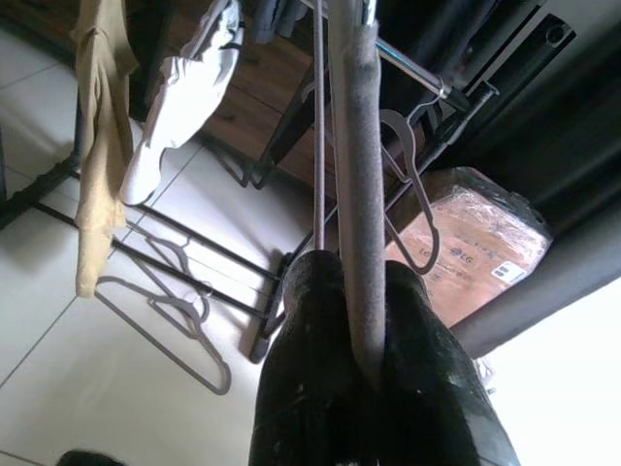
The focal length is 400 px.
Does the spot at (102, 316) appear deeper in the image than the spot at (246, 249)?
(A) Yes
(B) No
(B)
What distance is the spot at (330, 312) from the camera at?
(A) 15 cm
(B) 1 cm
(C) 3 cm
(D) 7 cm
(D)
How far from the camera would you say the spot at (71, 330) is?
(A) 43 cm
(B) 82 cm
(B)
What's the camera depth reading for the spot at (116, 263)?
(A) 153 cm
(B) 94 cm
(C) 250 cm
(B)
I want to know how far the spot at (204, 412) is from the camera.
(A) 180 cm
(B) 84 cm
(B)
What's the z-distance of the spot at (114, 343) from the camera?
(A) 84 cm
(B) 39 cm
(A)
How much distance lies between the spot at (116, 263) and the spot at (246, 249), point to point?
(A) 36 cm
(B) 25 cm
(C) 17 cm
(A)
